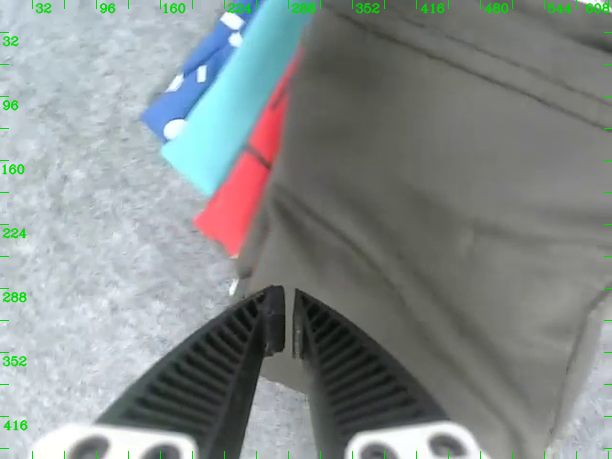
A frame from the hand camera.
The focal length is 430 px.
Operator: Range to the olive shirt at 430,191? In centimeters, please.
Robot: 21.2 centimeters
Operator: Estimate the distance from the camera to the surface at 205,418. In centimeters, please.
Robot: 8.2 centimeters
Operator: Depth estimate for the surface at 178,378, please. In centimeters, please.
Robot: 9.0 centimeters
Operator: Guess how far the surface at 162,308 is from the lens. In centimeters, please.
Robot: 25.4 centimeters
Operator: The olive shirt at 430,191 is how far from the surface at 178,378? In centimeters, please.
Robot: 15.7 centimeters
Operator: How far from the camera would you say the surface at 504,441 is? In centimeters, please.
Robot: 23.7 centimeters
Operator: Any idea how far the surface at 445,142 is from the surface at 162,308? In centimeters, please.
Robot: 18.2 centimeters
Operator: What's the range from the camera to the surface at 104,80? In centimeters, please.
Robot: 22.5 centimeters
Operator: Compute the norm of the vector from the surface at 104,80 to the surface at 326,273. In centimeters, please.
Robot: 15.3 centimeters
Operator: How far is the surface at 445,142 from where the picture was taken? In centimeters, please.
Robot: 20.5 centimeters
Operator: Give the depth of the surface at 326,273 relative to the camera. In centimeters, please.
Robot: 22.4 centimeters
